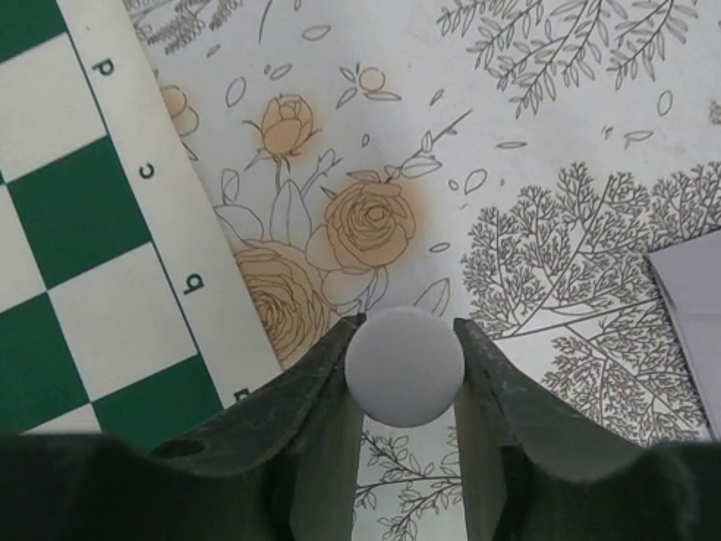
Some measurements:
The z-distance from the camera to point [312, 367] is 4.3 inches.
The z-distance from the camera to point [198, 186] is 7.7 inches.
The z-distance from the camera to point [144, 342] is 7.7 inches.
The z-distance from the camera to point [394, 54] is 7.5 inches.
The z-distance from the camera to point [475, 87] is 7.3 inches.
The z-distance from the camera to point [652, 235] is 6.8 inches.
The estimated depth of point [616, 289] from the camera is 6.9 inches.
